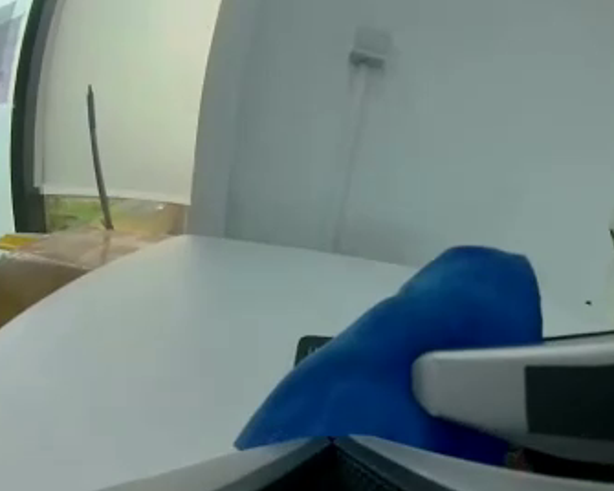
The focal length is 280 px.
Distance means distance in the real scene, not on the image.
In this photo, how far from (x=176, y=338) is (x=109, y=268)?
218 mm

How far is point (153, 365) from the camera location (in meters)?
0.185

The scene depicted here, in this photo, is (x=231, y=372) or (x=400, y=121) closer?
(x=231, y=372)

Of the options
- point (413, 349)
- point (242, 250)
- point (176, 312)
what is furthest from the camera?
point (242, 250)

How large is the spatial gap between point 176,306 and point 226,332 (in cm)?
7.4

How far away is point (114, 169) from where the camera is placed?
995mm

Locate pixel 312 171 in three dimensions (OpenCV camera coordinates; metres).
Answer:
(0.013, -0.186, 0.690)

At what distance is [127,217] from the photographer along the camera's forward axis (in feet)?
3.660

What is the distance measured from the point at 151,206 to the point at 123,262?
831mm

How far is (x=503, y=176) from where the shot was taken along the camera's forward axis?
691 mm

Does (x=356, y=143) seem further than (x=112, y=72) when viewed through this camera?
No

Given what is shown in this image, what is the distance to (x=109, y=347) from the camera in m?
0.196

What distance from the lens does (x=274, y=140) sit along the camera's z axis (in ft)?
2.196

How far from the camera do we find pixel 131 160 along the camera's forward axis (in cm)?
98.9

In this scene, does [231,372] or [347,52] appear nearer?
[231,372]

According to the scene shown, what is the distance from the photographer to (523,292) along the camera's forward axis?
0.099m

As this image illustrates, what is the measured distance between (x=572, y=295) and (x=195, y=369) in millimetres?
1250

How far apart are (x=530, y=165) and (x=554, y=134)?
140 millimetres

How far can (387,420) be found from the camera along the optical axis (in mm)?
91

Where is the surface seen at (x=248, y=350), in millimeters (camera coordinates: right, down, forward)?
(-52, 90, 224)

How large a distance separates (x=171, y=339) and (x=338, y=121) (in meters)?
0.617

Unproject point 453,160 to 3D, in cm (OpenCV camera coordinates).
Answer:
(38.6, -24.0, 68.4)

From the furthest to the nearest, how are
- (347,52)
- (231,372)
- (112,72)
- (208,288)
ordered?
1. (112,72)
2. (347,52)
3. (208,288)
4. (231,372)
